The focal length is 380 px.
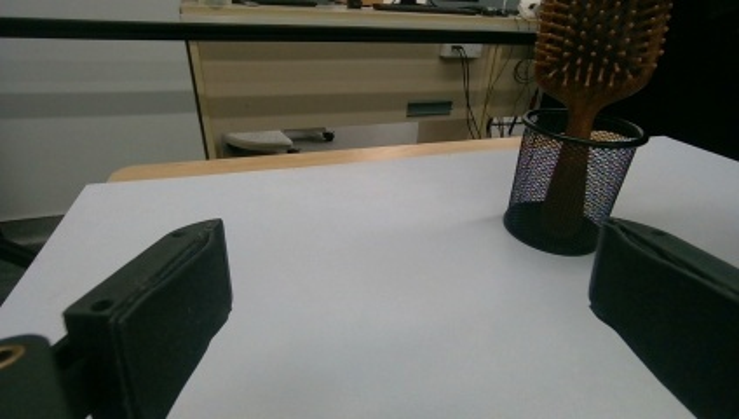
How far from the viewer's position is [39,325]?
0.215 meters

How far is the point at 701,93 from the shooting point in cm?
91.5

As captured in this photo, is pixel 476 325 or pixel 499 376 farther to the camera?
pixel 476 325

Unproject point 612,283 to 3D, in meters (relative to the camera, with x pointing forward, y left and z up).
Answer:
(0.084, -0.055, -0.017)

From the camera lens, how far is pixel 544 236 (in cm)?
30.7

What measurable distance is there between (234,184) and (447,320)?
25.7cm

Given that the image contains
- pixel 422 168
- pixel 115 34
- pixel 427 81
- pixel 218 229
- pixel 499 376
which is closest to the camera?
pixel 218 229

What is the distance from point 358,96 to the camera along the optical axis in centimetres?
149.2

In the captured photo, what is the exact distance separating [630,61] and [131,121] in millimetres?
1362

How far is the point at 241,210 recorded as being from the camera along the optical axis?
341 mm

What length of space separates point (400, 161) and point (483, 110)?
1373 mm

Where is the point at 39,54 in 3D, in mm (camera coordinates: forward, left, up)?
(1065, 935, 436)

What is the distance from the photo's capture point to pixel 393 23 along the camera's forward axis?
4.431 ft

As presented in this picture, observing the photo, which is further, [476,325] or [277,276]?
[277,276]

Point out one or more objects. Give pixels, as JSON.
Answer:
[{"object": "mesh cup", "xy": [576, 187]}]

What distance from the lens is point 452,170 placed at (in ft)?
1.461

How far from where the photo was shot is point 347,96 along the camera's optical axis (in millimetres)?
1479

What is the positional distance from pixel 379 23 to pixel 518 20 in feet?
1.915
